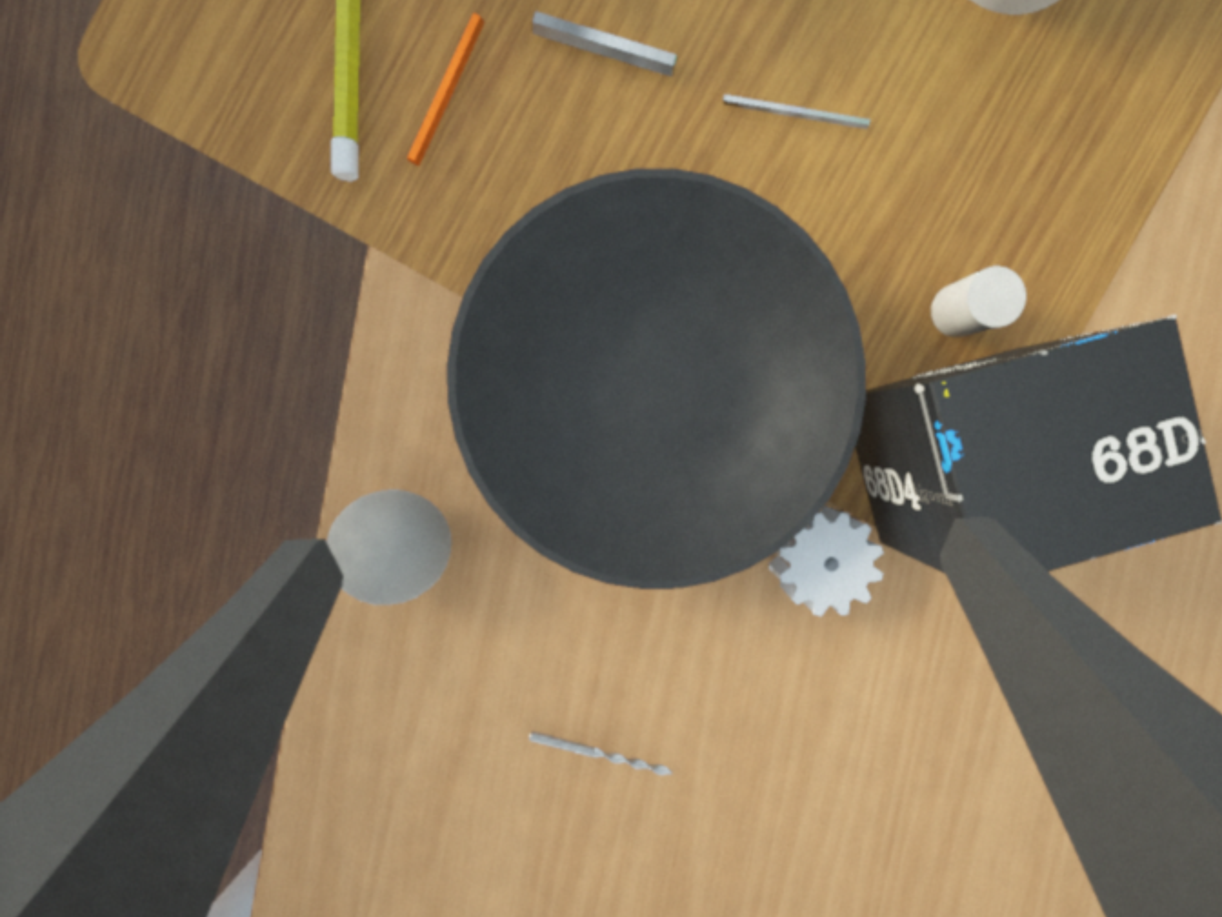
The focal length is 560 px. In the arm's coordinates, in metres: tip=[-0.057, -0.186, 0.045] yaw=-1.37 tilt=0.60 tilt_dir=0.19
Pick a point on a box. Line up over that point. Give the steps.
Box: at (1042, 448)
Going straight down, the gripper lands at: (640, 477)
Offset right in the image ≈ 0.118 m
Offset up in the image ≈ 0.011 m
Image right, in the arm's axes = (cos(yaw), sin(yaw)) = (cos(-1.37), sin(-1.37)) = (0.199, -0.980)
Image up, in the arm's axes = (-sin(yaw), cos(yaw)) = (0.980, 0.199)
Move = offset right × image right + offset up × image up = 0.118 × (0.199, -0.980) + 0.011 × (0.980, 0.199) = (0.034, -0.113) m
Goal = tip + move = (-0.057, -0.186) + (0.034, -0.113) = (-0.023, -0.299) m
Distance to move = √(0.034² + (-0.113)²) = 0.118 m
Lined up already (within 0.02 m)? 0.118 ≥ 0.02, so no
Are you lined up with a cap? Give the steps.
Cap: at (979, 302)
Going straight down, the gripper lands at: (640, 477)
Offset right in the image ≈ 0.128 m
Offset up in the image ≈ 0.063 m
Image right, in the arm's axes = (cos(yaw), sin(yaw)) = (cos(-1.37), sin(-1.37)) = (0.199, -0.980)
Image up, in the arm's axes = (-sin(yaw), cos(yaw)) = (0.980, 0.199)
Move = offset right × image right + offset up × image up = 0.128 × (0.199, -0.980) + 0.063 × (0.980, 0.199) = (0.087, -0.113) m
Goal = tip + move = (-0.057, -0.186) + (0.087, -0.113) = (0.030, -0.299) m
Distance to move = √(0.087² + (-0.113)²) = 0.143 m
Lined up (within 0.02 m)? 0.143 ≥ 0.02, so no
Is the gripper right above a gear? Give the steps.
Gear: at (837, 570)
Going straight down, the gripper lands at: (640, 477)
Offset right in the image ≈ 0.076 m
Offset up in the image ≈ -0.038 m
Image right, in the arm's axes = (cos(yaw), sin(yaw)) = (cos(-1.37), sin(-1.37)) = (0.199, -0.980)
Image up, in the arm's axes = (-sin(yaw), cos(yaw)) = (0.980, 0.199)
Move = offset right × image right + offset up × image up = 0.076 × (0.199, -0.980) + (-0.038) × (0.980, 0.199) = (-0.022, -0.082) m
Goal = tip + move = (-0.057, -0.186) + (-0.022, -0.082) = (-0.079, -0.268) m
Distance to move = √((-0.022)² + (-0.082)²) = 0.085 m
Lined up (within 0.02 m)? 0.085 ≥ 0.02, so no
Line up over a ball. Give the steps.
Ball: at (390, 546)
Going straight down, the gripper lands at: (640, 477)
Offset right in the image ≈ -0.086 m
Offset up in the image ≈ -0.018 m
Image right, in the arm's axes = (cos(yaw), sin(yaw)) = (cos(-1.37), sin(-1.37)) = (0.199, -0.980)
Image up, in the arm's axes = (-sin(yaw), cos(yaw)) = (0.980, 0.199)
Move = offset right × image right + offset up × image up = -0.086 × (0.199, -0.980) + (-0.018) × (0.980, 0.199) = (-0.035, 0.081) m
Goal = tip + move = (-0.057, -0.186) + (-0.035, 0.081) = (-0.092, -0.105) m
Distance to move = √((-0.035)² + 0.081²) = 0.088 m
Lined up already (within 0.02 m)? 0.088 ≥ 0.02, so no
